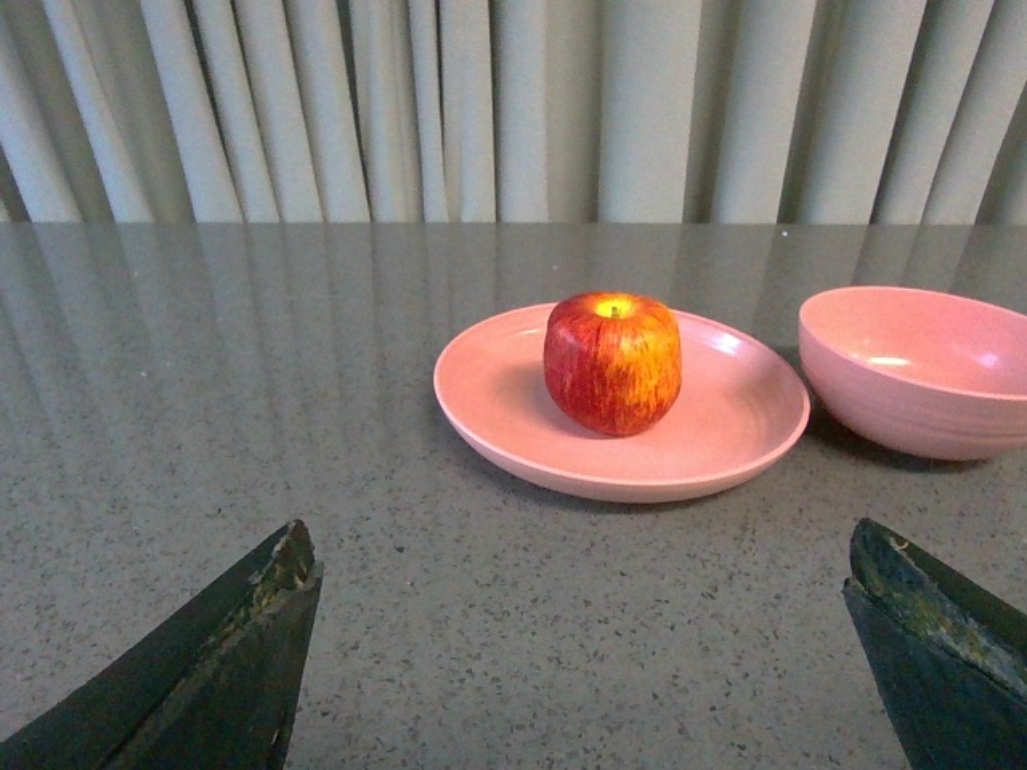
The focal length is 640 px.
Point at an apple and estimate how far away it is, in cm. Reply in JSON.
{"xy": [612, 353], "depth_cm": 29.8}
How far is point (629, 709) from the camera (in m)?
0.206
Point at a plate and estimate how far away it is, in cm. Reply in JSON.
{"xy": [740, 413], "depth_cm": 35.2}
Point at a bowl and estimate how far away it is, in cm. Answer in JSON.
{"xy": [939, 364], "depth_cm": 37.3}
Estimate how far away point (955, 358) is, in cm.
36.8
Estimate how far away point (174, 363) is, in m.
0.421
